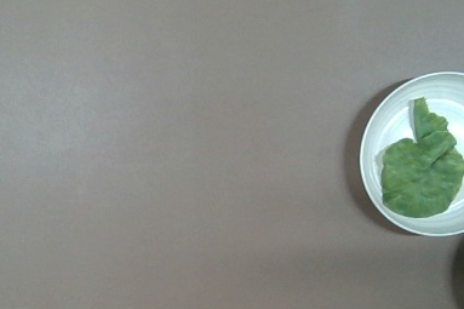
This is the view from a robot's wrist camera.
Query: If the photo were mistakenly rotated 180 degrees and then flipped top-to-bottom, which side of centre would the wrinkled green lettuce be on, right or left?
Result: left
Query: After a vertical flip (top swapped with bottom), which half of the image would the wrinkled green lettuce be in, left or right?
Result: right
